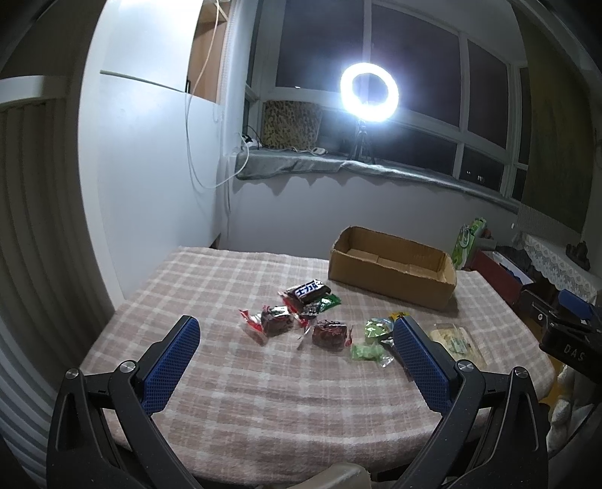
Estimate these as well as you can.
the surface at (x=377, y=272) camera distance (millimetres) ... 402
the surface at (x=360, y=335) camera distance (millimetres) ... 328
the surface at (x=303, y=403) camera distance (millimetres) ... 219
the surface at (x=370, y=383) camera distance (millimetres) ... 244
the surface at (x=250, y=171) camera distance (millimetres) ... 831
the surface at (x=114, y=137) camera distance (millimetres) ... 253
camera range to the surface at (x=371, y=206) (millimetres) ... 890
